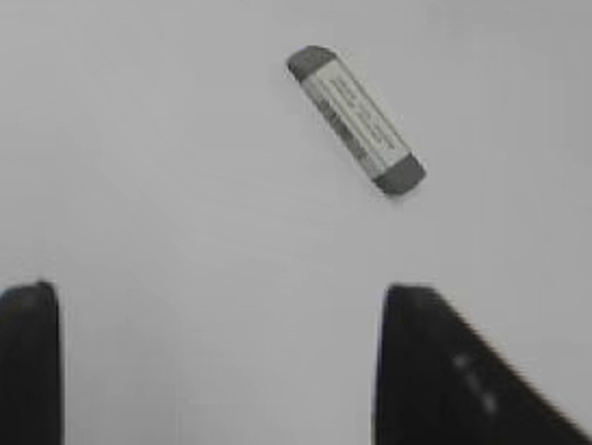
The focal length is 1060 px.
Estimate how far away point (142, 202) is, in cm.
36.5
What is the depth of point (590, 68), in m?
0.435
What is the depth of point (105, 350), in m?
0.343
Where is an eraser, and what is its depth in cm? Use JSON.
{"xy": [332, 87], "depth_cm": 39.2}
